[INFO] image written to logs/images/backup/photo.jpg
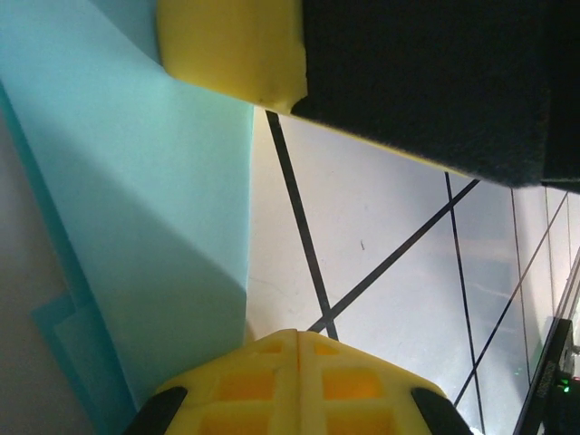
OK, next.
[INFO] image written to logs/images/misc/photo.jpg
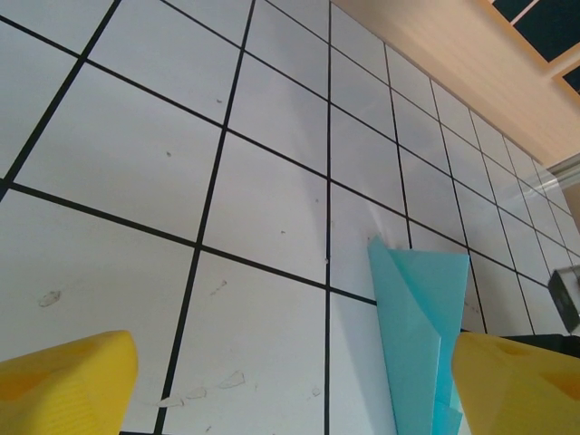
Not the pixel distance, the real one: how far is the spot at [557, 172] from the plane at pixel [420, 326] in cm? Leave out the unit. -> 71.9
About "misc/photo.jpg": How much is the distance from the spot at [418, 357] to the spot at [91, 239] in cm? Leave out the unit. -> 21.6
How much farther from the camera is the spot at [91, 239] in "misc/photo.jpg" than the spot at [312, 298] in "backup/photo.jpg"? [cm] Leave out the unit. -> 7.7
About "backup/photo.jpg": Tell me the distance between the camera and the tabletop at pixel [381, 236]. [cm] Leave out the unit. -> 13.2
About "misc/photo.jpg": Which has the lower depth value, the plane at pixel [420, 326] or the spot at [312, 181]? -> plane at pixel [420, 326]
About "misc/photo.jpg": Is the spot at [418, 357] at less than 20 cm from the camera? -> no
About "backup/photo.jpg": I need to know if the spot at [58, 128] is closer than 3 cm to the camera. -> no
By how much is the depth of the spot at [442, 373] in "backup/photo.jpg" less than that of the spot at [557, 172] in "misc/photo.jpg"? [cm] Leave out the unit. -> 58.1
